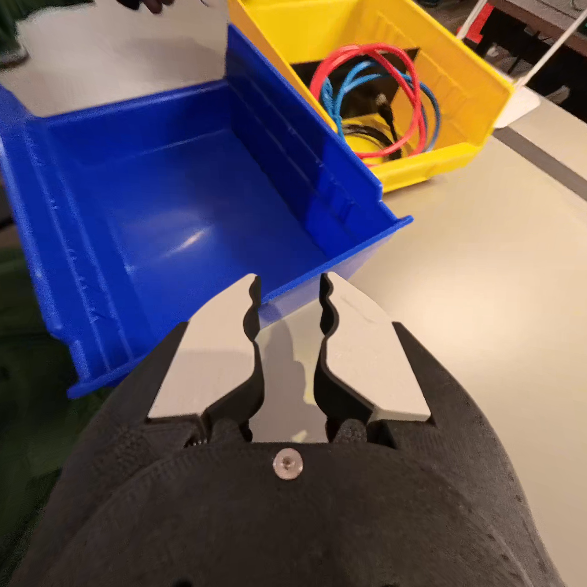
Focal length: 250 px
range offset point (579, 129) behind point (574, 458) ... 20.5 cm.
range offset point (218, 84) behind point (220, 420) ... 22.1 cm.
range offset point (271, 437) behind point (251, 515) ... 15.4 cm.
estimated depth of point (238, 216) ... 27.7 cm.
point (271, 437) distance from point (238, 216) ... 22.2 cm.
3D distance between point (220, 420) and point (218, 84) ... 35.7 cm.
